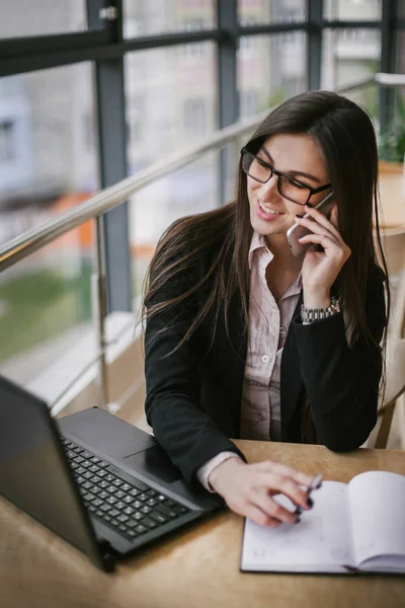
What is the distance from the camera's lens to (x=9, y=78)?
2650mm

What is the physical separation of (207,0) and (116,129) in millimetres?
1458

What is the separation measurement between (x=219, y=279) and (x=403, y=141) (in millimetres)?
2408

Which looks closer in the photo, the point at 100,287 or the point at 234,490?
the point at 234,490

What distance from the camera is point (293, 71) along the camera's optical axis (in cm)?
554

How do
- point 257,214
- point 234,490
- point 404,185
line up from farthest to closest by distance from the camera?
point 404,185
point 257,214
point 234,490

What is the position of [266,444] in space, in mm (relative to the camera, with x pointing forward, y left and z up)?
(1204, -95, -206)

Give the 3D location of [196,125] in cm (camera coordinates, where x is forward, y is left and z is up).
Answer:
(429, 3, 94)

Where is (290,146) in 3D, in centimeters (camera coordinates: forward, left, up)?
(132, -14, 25)

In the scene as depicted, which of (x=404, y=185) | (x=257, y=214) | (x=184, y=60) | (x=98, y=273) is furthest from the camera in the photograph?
(x=184, y=60)

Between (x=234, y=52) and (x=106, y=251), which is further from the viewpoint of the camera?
(x=234, y=52)

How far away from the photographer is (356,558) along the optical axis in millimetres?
923

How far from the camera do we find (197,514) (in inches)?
39.9

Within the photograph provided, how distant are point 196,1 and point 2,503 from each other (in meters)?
3.61

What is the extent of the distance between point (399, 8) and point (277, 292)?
5.21 m

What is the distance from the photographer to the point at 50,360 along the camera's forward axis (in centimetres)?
319

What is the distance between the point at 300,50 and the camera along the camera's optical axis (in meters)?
5.66

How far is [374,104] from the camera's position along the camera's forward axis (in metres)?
5.95

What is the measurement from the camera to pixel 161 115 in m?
3.83

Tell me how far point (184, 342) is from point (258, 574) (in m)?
0.52

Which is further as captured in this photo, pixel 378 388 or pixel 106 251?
pixel 106 251

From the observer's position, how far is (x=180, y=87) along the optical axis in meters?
4.05

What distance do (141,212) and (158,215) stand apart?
0.20m
